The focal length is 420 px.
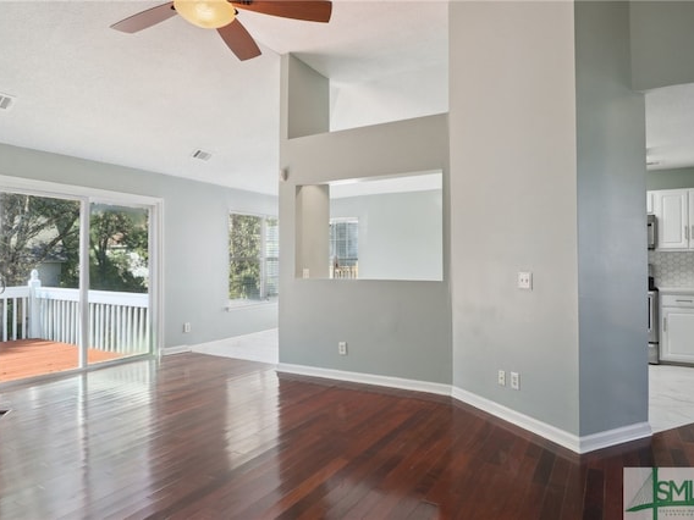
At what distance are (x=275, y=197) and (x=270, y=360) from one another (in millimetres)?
3683

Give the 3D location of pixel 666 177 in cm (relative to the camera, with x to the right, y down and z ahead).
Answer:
(411, -106, 524)

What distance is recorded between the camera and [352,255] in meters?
8.60

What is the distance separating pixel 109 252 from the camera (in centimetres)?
539

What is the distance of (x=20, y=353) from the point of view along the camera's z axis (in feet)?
15.1

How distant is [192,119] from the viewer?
16.2ft

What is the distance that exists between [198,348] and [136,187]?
2.47 m

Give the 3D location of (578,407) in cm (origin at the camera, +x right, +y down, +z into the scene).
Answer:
(152, 96, 269)

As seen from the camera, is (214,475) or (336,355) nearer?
(214,475)

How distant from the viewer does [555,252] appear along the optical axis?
2.84m

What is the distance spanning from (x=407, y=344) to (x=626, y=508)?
221 cm

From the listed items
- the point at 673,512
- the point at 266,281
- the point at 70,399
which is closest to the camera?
the point at 673,512

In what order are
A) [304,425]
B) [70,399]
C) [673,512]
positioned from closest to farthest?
[673,512] < [304,425] < [70,399]

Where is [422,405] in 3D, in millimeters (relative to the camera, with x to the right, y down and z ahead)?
(650, 1258, 3569)

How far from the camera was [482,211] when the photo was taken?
342cm

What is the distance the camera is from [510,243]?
3.17 m

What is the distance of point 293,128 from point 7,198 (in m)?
3.09

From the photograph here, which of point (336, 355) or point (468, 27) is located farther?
point (336, 355)

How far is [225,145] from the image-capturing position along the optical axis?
222 inches

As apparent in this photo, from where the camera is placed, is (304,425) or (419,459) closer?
(419,459)

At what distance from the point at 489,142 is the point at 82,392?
176 inches

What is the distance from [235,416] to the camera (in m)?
3.41

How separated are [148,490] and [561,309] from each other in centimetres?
275
